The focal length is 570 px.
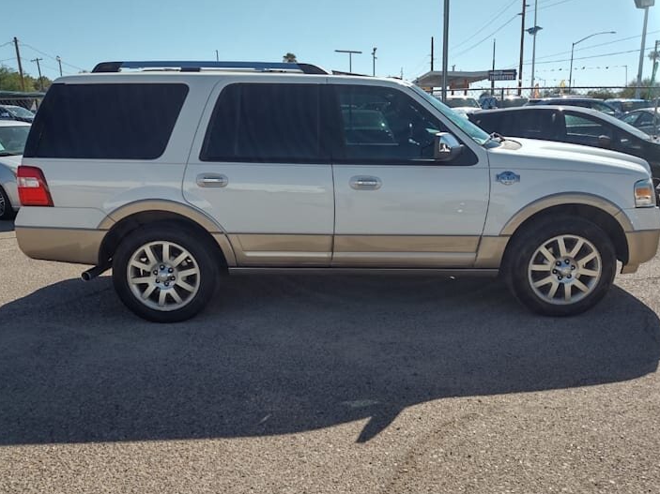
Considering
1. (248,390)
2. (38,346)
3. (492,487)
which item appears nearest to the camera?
(492,487)

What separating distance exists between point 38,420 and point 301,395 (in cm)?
153

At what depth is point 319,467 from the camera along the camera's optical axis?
2.86 meters

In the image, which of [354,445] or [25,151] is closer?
[354,445]

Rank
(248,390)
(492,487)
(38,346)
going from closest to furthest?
(492,487) < (248,390) < (38,346)

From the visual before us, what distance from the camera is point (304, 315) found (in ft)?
16.2

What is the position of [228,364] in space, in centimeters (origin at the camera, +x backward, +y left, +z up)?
(-401, 71, -82)

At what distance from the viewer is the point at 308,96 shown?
464 cm

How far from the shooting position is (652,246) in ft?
15.4

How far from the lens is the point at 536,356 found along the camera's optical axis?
13.3 feet

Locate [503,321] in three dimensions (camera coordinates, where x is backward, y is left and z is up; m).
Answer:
(-4.70, -1.44, -0.61)

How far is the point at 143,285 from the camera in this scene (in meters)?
4.73

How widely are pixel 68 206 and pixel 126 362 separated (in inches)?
55.9

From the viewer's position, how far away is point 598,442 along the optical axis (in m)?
2.99

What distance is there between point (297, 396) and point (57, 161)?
2.71m

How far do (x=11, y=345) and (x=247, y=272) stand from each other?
1860 millimetres

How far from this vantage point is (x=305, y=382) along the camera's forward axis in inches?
147

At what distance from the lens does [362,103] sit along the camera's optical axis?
4679 millimetres

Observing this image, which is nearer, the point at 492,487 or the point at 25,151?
the point at 492,487

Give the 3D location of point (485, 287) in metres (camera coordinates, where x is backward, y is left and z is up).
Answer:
(-5.55, -1.52, -0.39)

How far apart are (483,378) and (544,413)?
52 centimetres

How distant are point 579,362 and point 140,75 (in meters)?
4.00
